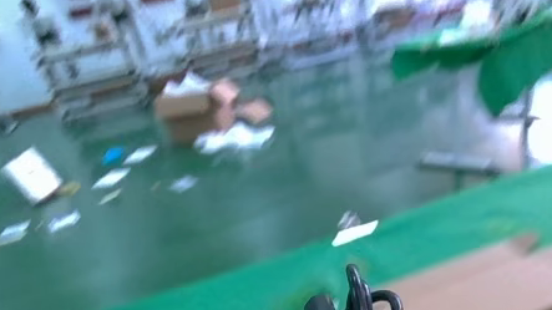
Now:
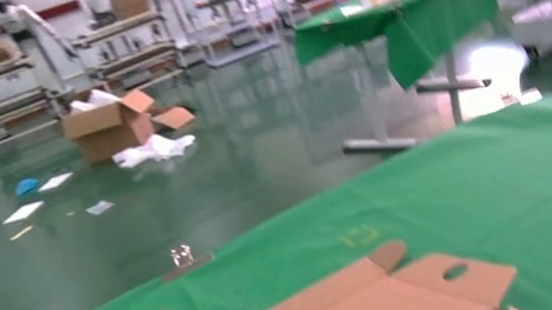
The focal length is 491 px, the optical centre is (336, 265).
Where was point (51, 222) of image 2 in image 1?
[135, 191]
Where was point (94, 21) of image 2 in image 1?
[186, 11]
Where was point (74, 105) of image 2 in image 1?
[167, 87]
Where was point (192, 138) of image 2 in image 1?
[271, 133]
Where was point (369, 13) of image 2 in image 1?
[469, 42]
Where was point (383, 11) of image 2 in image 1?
[483, 42]
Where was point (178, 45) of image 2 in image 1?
[260, 43]
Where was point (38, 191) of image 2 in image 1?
[124, 161]
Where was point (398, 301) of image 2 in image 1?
[542, 268]
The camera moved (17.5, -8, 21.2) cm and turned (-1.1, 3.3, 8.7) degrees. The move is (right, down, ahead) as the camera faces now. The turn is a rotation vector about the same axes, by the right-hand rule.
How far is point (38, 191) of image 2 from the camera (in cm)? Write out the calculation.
In image 1: (124, 161)
Lens distortion: small
Corrected for the turn = (124, 161) rotated by (1.1, -3.3, -8.7) degrees = (74, 185)
Disparity in x = 74 − 38 = 36 px
Pixels from centre = 74 − 336 = -262 px
Depth = (focal length × move right − pixels from centre × move ahead) ÷ disparity = (491 × 17.5 − (-262) × 21.2) ÷ 36 = (8592.5 − (-5554.4)) ÷ 36 = 14146.9 ÷ 36 = 393.0 cm
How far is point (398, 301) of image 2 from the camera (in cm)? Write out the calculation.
In image 1: (542, 268)
Lens distortion: small
Corrected for the turn = (542, 268) rotated by (1.1, -3.3, -8.7) degrees = (507, 230)
Disparity in x = 507 − 398 = 109 px
Pixels from centre = 507 − 336 = 171 px
Depth = (focal length × move right − pixels from centre × move ahead) ÷ disparity = (491 × 17.5 − 171 × 21.2) ÷ 109 = (8592.5 − 3625.2) ÷ 109 = 4967.3 ÷ 109 = 45.6 cm
